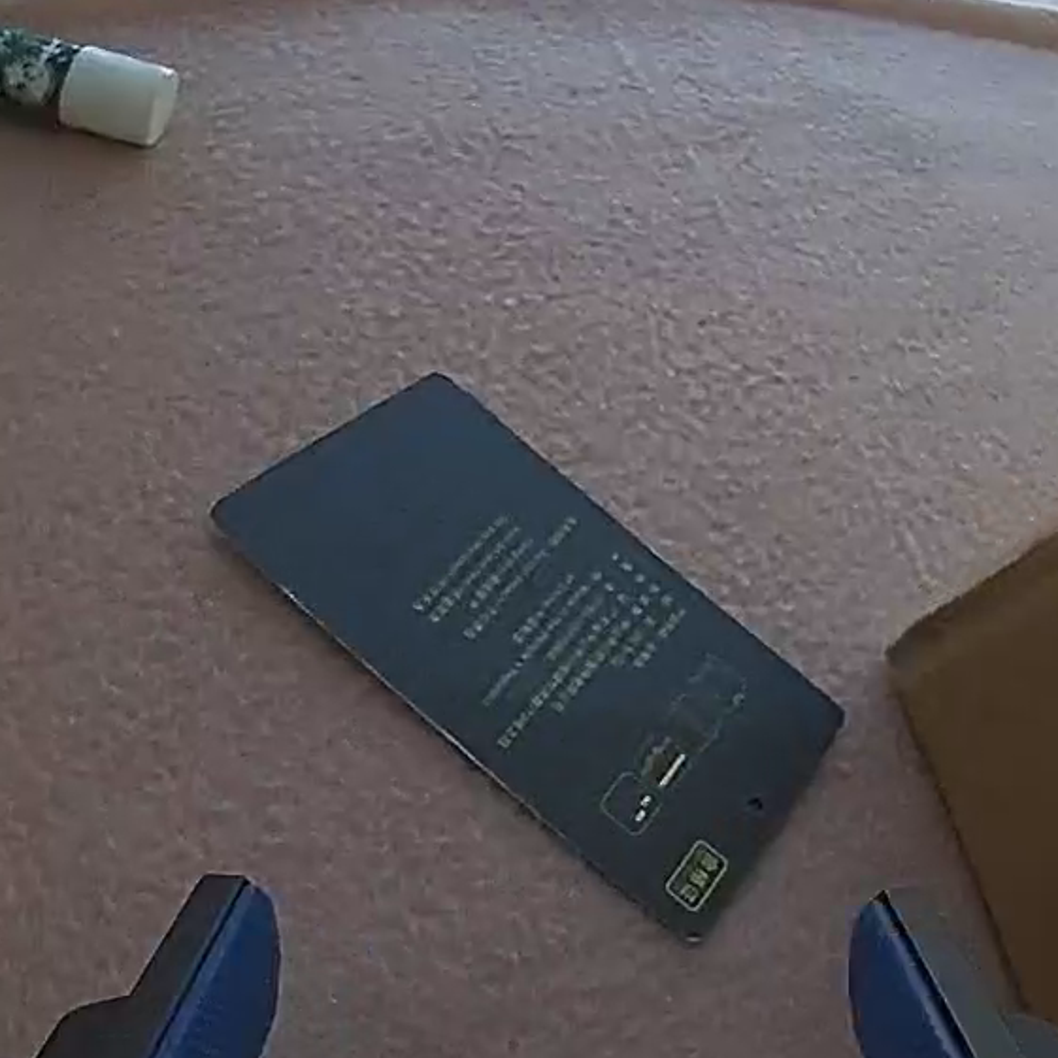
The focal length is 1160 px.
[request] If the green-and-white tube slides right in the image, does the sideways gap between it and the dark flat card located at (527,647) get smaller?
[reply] yes
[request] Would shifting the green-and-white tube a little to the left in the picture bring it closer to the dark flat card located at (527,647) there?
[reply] no
